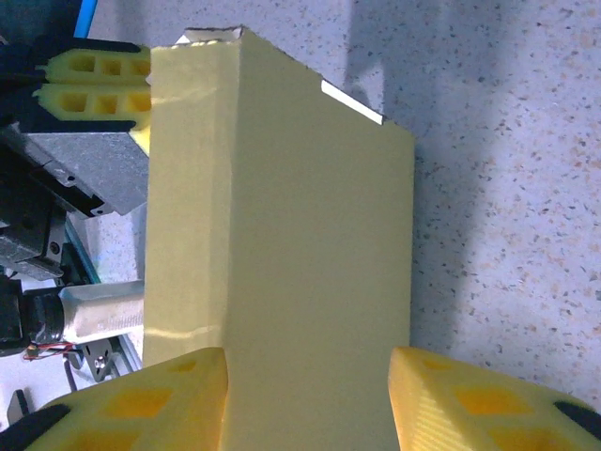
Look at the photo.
What's the distance to point (121, 71) from the camera position?
Answer: 14.9 cm.
What depth does the camera see point (583, 85) at?
Answer: About 17.0 cm.
distance from camera to point (307, 188)?
Answer: Maybe 13.1 cm.
Find the difference in distance from the camera, point (20, 147) versus point (173, 225).
Answer: 2.7 cm behind.
How far into the scene is point (271, 115), counting from the camera?
Answer: Estimated at 11.6 cm.
How far away from the viewer does point (582, 295) sit?
Answer: About 17.0 cm.
Find the distance between point (307, 188) and point (583, 85).
Answer: Close to 14.5 cm.
